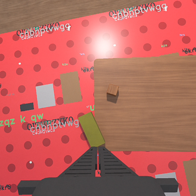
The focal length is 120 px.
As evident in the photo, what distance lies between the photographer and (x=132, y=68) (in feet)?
1.054

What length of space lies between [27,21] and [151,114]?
122.4cm

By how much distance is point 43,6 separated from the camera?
40.43 inches

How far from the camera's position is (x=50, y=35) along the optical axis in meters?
0.345

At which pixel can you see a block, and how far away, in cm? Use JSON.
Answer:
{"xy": [91, 130], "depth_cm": 29.5}

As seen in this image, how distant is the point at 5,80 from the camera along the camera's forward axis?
0.342 m

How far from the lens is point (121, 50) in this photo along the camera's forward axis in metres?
0.328

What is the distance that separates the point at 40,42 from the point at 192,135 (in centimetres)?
46.3

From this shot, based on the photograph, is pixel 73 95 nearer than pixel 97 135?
No

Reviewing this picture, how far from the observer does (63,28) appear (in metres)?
0.344

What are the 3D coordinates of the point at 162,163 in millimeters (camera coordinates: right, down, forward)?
(157, 159, 298)

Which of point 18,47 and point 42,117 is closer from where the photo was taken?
point 42,117

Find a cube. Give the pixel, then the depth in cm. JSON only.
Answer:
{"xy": [112, 90], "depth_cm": 29.6}

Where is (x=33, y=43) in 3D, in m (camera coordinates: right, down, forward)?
(-0.182, -0.154, 0.346)

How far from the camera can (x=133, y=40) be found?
32.8cm

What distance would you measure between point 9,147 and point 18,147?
0.025 metres

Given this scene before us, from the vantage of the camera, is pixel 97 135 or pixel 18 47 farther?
pixel 18 47

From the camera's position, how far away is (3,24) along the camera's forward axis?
1.036 m

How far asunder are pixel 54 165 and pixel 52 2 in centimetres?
123.1
